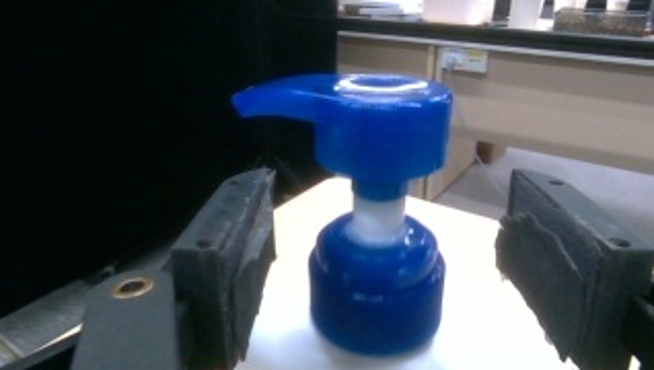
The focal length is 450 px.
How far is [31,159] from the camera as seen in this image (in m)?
1.131

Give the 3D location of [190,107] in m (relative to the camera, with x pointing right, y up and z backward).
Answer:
(-0.431, 0.245, -1.429)

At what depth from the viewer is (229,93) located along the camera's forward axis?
1519 mm

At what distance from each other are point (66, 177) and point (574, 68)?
1.490m

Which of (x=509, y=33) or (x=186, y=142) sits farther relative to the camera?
(x=186, y=142)

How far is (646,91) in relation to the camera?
1197 millimetres

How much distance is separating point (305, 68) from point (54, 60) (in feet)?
2.254

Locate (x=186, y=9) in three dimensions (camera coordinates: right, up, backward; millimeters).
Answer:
(-409, 513, -1302)

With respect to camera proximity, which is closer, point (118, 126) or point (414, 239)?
point (414, 239)

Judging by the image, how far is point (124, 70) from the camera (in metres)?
1.228

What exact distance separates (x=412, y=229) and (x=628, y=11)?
1.961 metres

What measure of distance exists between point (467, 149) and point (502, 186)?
24.4 cm

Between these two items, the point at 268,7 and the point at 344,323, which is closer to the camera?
the point at 344,323

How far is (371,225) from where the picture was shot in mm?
111

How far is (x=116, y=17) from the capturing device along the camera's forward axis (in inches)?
45.92

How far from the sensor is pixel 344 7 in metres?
1.935

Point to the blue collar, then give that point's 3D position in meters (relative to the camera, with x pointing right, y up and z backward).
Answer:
(377, 288), at (0.012, -0.025, -0.109)

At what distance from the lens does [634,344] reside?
7.0 cm
